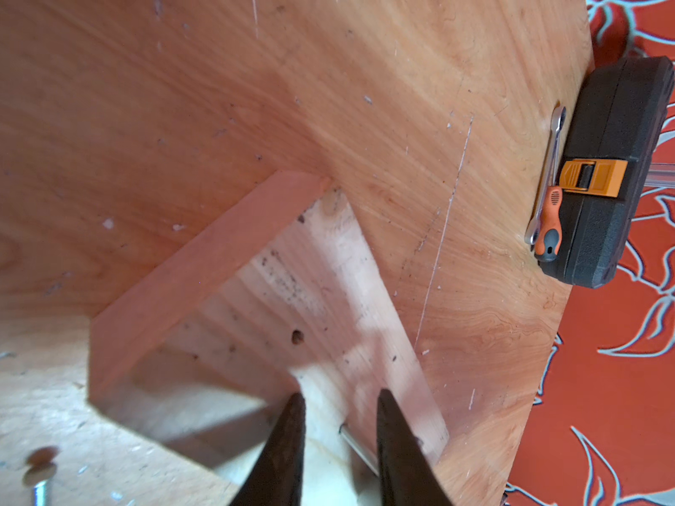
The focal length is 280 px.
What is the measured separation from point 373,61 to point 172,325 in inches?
5.21

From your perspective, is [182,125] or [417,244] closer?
[182,125]

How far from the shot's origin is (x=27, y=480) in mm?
87

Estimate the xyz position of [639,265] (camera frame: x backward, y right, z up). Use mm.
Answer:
(-590, 632, -25)

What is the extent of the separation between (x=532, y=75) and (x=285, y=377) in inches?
11.90

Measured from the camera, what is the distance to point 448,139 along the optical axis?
7.27 inches

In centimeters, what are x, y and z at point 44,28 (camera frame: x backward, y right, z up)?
(-6.7, -7.1, 5.1)

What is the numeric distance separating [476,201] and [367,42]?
6.01 inches

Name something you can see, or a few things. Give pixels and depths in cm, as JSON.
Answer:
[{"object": "nail", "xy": [355, 447], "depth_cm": 12.2}, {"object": "wood block", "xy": [324, 284], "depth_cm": 9.2}, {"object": "black case", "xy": [616, 132], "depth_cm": 31.1}, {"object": "wrench", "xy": [552, 167], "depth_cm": 31.4}]

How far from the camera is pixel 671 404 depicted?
0.537 meters

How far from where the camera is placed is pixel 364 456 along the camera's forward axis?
0.127m

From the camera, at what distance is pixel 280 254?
79mm

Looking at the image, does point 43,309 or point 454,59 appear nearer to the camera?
point 43,309

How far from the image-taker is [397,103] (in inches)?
5.82

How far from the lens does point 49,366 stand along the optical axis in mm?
84

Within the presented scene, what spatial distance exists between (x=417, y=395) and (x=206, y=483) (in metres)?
0.106

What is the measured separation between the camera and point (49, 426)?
0.088 meters

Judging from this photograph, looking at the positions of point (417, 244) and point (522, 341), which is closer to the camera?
point (417, 244)
